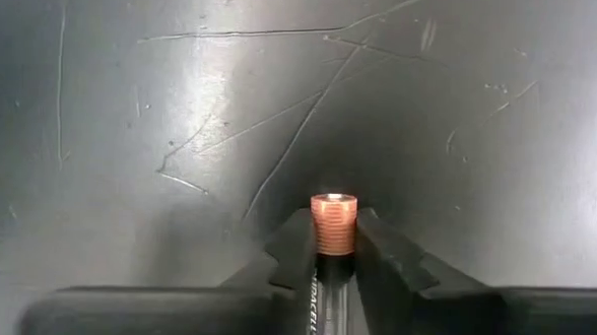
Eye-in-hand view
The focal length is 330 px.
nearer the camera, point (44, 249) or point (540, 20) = Point (540, 20)
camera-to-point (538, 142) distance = 9.4 cm
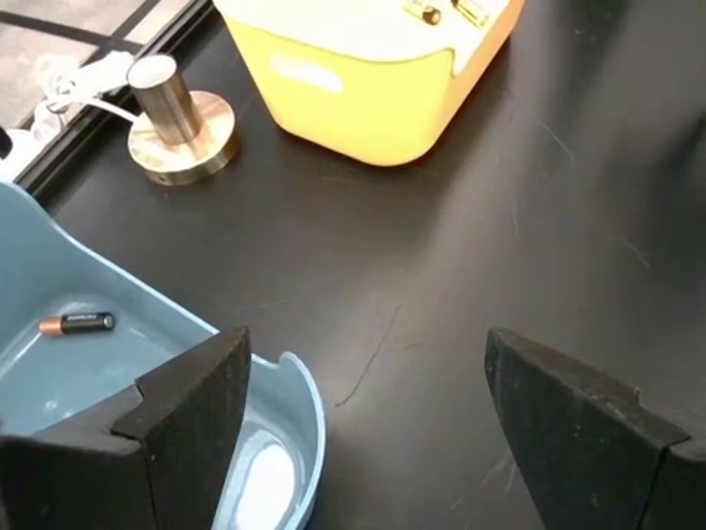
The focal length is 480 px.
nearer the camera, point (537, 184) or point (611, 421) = Point (611, 421)
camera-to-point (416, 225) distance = 39.0 cm
